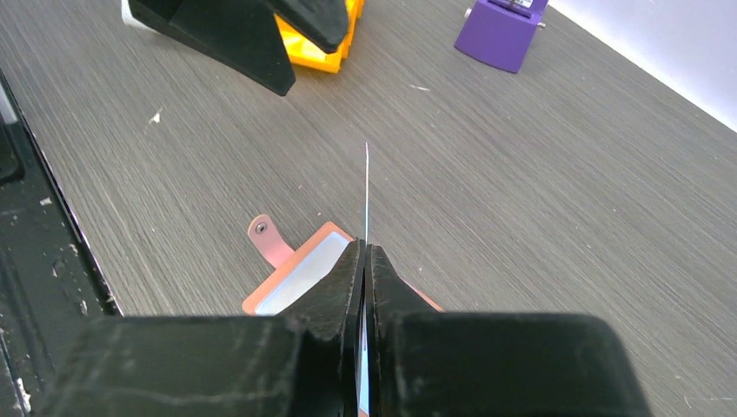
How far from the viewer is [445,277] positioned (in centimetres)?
33.0

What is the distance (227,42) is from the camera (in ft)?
0.578

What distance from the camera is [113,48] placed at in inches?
16.50

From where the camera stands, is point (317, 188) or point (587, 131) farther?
point (587, 131)

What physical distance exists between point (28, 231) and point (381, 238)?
0.290 metres

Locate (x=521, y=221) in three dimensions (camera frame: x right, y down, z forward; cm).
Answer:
(15.0, 1.1, 37.3)

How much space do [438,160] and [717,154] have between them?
0.367 m

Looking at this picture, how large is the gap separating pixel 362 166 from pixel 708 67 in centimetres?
50.3

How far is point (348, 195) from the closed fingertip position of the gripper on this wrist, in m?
0.214

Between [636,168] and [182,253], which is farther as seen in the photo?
[636,168]

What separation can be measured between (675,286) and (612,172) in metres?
0.135

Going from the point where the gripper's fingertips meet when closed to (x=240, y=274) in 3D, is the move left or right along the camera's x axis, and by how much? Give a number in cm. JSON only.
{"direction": "left", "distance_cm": 10.4}

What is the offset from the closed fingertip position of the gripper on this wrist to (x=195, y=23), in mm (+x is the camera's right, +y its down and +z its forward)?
(-77, -102, 20)

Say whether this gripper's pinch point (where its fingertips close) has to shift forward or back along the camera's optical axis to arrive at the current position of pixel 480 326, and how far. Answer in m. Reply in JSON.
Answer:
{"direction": "back", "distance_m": 0.116}

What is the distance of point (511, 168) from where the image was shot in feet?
1.335

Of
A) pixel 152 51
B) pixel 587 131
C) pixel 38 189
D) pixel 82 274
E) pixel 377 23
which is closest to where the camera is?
pixel 82 274

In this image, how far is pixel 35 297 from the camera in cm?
27.6

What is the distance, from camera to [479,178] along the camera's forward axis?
0.393 metres

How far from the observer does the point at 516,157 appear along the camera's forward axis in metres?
0.416

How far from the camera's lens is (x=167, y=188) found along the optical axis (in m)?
0.339

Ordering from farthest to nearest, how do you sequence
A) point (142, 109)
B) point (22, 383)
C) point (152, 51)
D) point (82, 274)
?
point (152, 51) > point (142, 109) > point (82, 274) > point (22, 383)

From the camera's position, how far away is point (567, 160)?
1.394ft

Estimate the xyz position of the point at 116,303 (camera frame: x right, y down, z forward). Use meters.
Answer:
(-0.194, 0.071, 0.284)

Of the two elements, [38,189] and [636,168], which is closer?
[38,189]

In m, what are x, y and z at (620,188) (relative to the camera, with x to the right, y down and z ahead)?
(0.277, -0.024, 0.414)

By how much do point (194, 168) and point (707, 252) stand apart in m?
0.523

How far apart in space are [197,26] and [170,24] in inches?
0.43
